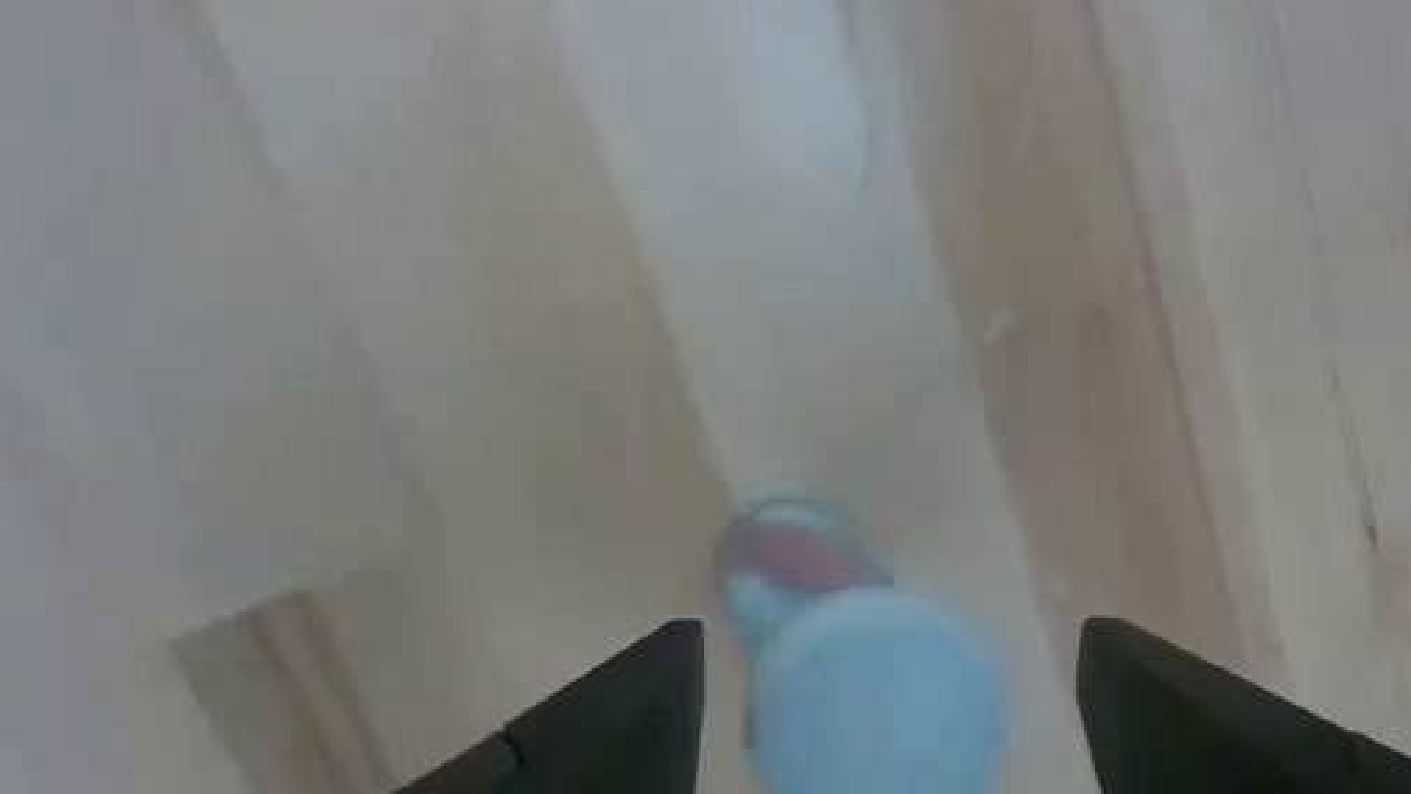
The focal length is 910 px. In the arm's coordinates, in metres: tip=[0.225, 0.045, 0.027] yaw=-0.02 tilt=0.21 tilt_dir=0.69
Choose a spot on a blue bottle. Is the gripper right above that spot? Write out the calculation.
Blue bottle: at (861, 700)
Spot straight below the gripper: (897, 652)
Offset right in the picture ≈ -0.005 m
Offset up in the picture ≈ -0.005 m
Picture right, in the arm's axes = (cos(yaw), sin(yaw)) = (cos(-0.02), sin(-0.02)) = (1.000, -0.020)
Picture up, in the arm's axes = (-sin(yaw), cos(yaw)) = (0.020, 1.000)
Move = offset right × picture right + offset up × picture up = -0.005 × (1.000, -0.020) + (-0.005) × (0.020, 1.000) = (-0.005, -0.005) m
Target = tip + move = (0.225, 0.045) + (-0.005, -0.005) = (0.220, 0.040) m
Distance to move = √((-0.005)² + (-0.005)²) = 0.007 m
Lined up (within 0.02 m)? 0.007 < 0.02, so yes
